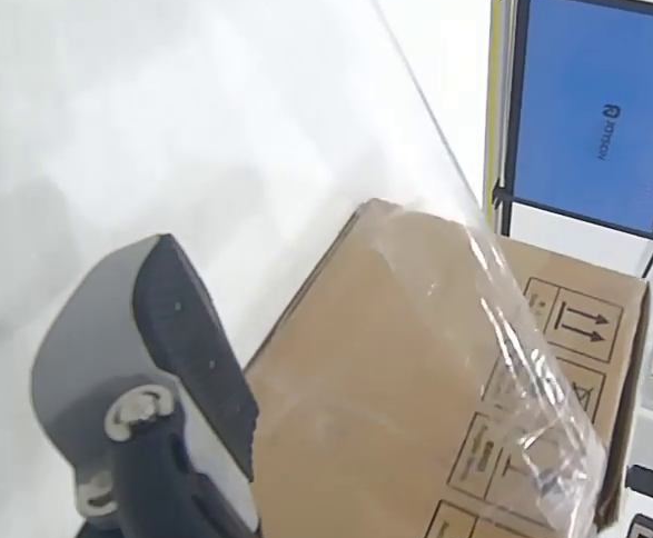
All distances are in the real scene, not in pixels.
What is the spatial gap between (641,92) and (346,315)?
2.622 m

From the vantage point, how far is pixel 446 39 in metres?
0.346

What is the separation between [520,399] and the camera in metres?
0.218

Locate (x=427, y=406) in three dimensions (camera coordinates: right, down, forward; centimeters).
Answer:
(4.3, 5.9, 22.5)

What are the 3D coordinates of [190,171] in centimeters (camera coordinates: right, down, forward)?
(-4.6, -3.4, 19.8)

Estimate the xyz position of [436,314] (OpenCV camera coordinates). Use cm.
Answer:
(5.2, 2.2, 25.1)

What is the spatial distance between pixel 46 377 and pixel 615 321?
0.738ft

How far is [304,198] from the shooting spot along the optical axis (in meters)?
0.264

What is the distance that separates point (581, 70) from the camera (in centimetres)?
233.7

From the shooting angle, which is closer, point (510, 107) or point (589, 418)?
point (589, 418)

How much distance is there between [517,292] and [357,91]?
131 millimetres

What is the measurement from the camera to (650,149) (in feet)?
8.063

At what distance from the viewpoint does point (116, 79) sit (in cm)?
16.3

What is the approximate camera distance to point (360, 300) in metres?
0.265

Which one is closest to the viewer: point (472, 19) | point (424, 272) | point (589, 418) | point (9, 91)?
point (9, 91)

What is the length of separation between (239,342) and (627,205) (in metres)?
3.154

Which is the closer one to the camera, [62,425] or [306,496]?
[62,425]

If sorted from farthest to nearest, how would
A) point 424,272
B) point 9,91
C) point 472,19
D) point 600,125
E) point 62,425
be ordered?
1. point 600,125
2. point 472,19
3. point 424,272
4. point 9,91
5. point 62,425

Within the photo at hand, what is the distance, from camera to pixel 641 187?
267.4 centimetres

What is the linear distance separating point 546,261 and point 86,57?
0.210 meters

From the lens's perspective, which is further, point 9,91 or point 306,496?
point 306,496

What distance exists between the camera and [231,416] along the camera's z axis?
10.9 cm

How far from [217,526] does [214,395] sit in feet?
0.110
